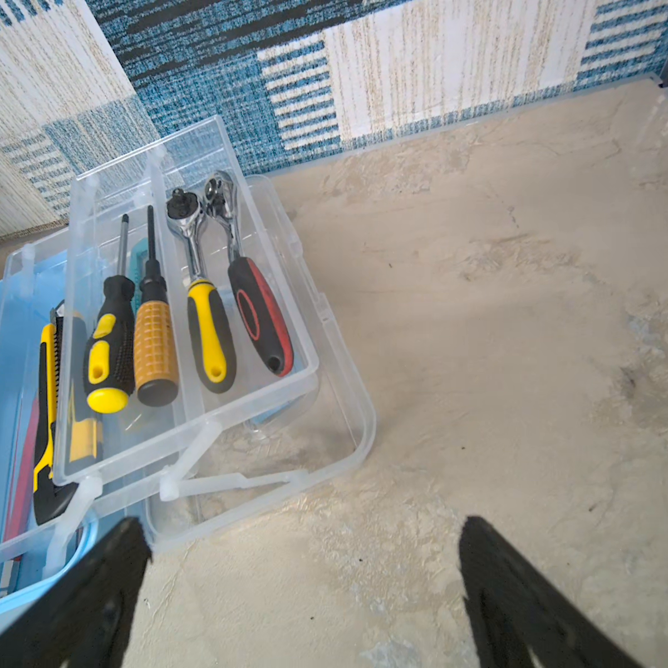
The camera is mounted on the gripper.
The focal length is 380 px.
Suppose someone exchanges the positions of the black-and-yellow screwdriver near [109, 349] and the red-and-black ratchet near [258, 304]; where would the red-and-black ratchet near [258, 304] sit relative to the black-and-yellow screwdriver near [109, 349] in the photo, left or right?
Left
If this image were rotated a full 360 degrees, on which side of the red-and-black ratchet near [258, 304] would the black-and-yellow screwdriver near [109, 349] be, left or right?
Left
